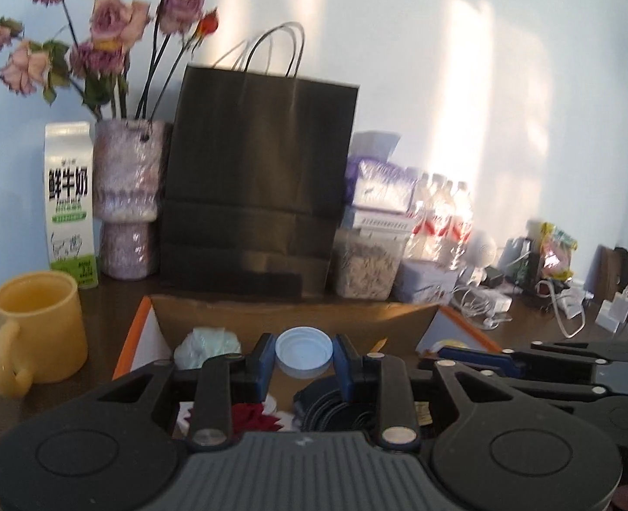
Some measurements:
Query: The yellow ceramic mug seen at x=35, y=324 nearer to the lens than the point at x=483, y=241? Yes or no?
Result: Yes.
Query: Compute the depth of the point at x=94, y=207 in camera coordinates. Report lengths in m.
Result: 0.383
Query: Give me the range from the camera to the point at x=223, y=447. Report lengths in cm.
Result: 5.5
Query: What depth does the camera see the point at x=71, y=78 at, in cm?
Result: 33.3
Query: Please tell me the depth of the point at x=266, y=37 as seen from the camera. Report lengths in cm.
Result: 46.4
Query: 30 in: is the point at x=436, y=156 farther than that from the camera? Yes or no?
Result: No.
